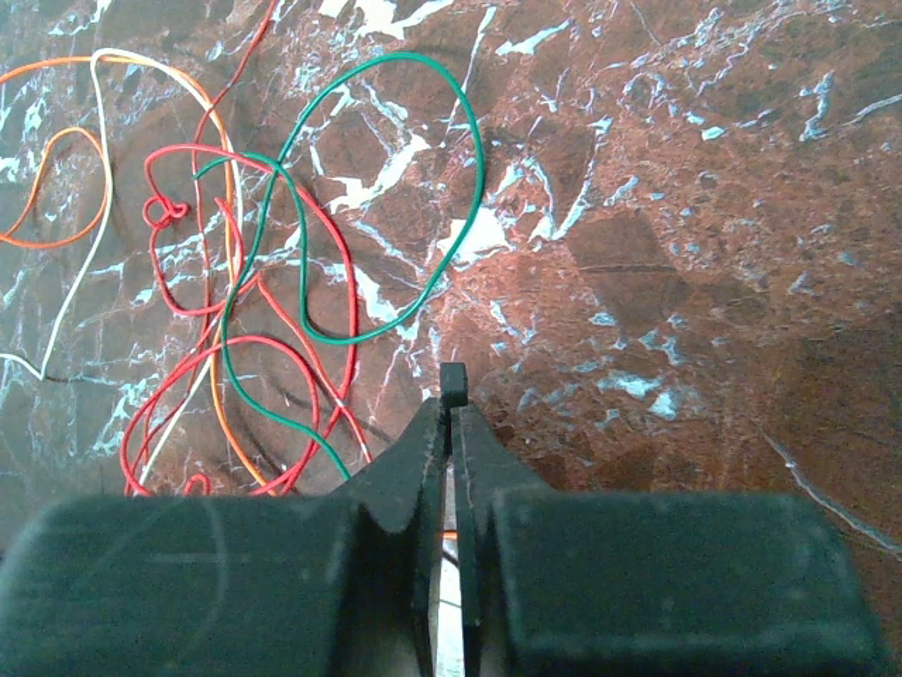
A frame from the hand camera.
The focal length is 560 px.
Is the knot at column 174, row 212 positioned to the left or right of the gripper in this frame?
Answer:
Left.
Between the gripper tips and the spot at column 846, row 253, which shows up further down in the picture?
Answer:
The gripper tips.
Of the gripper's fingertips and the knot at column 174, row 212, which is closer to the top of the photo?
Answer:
The knot at column 174, row 212.
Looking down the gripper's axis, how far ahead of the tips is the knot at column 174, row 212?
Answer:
116mm.
